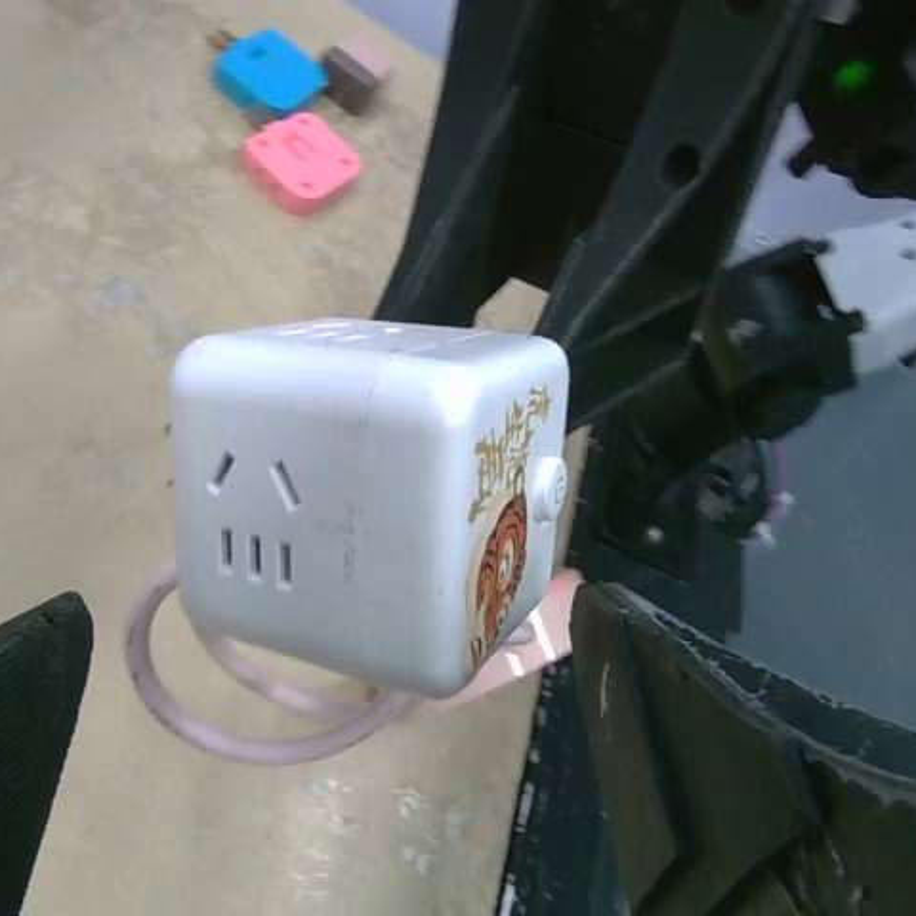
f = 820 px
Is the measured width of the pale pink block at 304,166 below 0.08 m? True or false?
True.
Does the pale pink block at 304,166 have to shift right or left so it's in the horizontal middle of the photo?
right
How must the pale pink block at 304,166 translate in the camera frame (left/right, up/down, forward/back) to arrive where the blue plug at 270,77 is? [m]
left 0.024, up 0.065, forward 0.022
